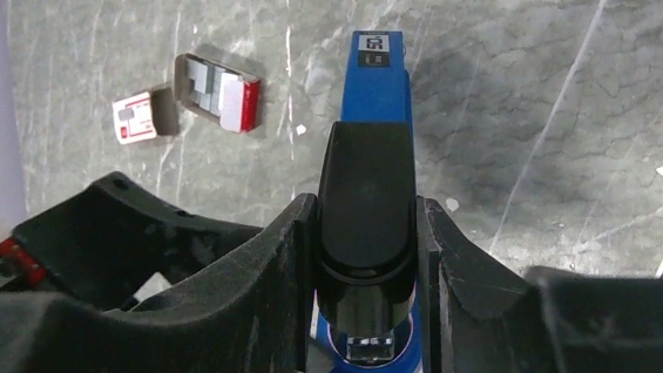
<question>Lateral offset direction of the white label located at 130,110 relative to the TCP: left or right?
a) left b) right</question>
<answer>a</answer>
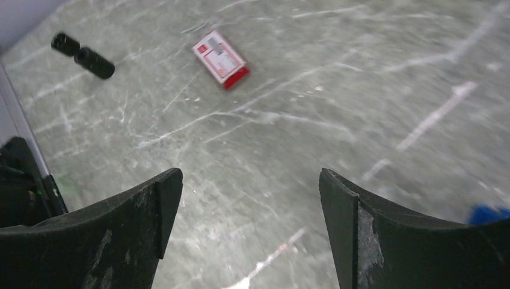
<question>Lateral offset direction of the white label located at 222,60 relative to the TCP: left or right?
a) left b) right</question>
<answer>a</answer>
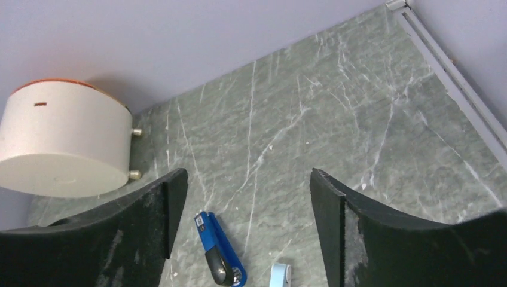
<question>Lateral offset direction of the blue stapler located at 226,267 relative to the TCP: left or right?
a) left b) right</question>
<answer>a</answer>
